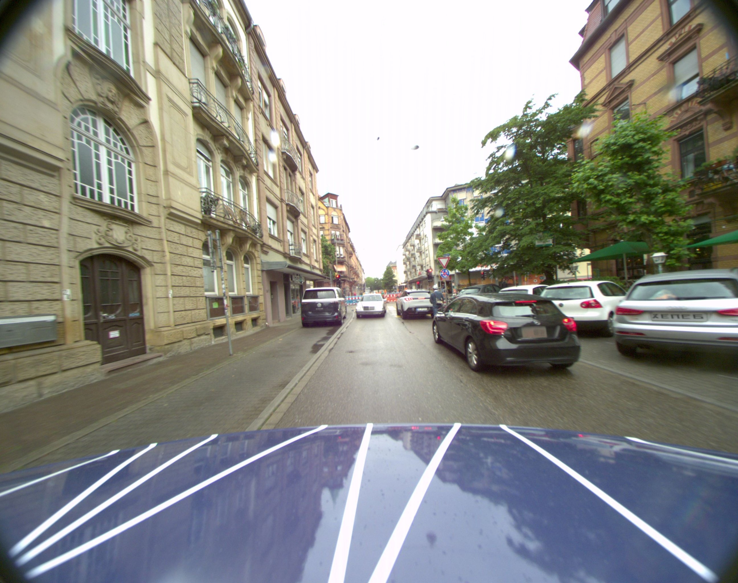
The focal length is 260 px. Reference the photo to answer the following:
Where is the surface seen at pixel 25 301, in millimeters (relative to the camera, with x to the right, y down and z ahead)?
(-5548, 112, 4166)

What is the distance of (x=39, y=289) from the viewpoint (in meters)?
4.36

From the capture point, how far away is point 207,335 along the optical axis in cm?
852

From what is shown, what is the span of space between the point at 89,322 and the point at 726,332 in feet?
37.0

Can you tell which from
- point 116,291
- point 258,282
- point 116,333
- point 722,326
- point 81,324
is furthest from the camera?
point 258,282

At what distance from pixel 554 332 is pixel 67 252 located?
29.2 feet

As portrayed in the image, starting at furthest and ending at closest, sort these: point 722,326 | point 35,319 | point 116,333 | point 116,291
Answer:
point 116,291, point 116,333, point 35,319, point 722,326

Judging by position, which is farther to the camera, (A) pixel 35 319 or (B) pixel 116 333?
(B) pixel 116 333

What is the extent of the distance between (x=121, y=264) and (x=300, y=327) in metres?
8.01

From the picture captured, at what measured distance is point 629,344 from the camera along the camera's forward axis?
4722mm

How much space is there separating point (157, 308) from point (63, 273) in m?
2.19

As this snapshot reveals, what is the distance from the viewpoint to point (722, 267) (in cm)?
1062

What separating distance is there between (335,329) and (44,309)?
878cm

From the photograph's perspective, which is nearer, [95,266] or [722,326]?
[722,326]

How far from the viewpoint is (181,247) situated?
7.72 m

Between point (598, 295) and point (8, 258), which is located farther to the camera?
point (598, 295)

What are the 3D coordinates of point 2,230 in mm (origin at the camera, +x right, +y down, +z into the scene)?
(-5653, -975, 3981)

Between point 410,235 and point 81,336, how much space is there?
64.8 m

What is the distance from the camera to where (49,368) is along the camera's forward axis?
434cm

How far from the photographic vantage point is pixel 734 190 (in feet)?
31.0

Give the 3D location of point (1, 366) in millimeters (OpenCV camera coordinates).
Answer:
(-5523, 1082, 3879)

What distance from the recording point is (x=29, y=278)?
13.9ft

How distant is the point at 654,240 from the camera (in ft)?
33.3
